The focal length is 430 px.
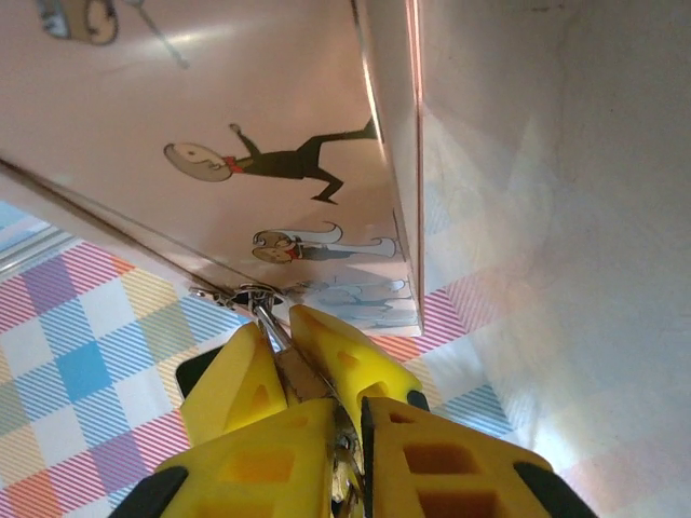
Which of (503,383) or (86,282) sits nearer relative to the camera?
(503,383)

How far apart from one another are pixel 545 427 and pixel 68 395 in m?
0.80

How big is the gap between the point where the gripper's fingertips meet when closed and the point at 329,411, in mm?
8

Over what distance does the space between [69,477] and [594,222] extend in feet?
3.08

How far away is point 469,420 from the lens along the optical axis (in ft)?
2.31

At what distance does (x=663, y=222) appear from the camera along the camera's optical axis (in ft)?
0.42

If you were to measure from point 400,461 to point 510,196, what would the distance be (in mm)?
203

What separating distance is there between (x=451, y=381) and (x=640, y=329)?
0.57 meters

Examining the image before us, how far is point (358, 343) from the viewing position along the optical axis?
110 millimetres

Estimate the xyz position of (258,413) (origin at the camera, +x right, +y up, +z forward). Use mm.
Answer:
(-19, -36, 99)

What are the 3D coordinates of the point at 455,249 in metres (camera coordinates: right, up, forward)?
(0.120, 0.011, 0.445)

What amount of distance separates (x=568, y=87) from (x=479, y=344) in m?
0.47

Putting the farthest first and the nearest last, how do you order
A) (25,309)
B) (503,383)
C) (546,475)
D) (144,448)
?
(25,309) > (144,448) > (503,383) > (546,475)

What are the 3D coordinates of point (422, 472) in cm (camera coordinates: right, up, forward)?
(1.4, -3.6, 7.2)

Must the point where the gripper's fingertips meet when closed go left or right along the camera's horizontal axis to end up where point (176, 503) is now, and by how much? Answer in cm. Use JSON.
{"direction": "left", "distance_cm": 2.3}

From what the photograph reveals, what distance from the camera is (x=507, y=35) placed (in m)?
0.17

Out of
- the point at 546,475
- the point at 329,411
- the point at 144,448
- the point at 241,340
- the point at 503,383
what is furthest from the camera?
the point at 144,448

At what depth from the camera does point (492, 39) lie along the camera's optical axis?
177 millimetres

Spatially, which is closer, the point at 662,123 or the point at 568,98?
the point at 662,123

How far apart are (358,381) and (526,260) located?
0.613ft

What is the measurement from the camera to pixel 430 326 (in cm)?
72.1

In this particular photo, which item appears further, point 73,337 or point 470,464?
point 73,337

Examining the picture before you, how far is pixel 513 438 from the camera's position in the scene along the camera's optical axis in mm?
655

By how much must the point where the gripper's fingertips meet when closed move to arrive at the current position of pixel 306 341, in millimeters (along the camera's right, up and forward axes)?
(-10, 14, 18)

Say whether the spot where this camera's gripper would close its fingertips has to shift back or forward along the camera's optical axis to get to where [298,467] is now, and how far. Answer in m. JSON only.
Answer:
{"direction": "back", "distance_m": 0.029}

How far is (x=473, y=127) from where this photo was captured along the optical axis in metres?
0.24

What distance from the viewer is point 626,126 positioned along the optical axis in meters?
0.12
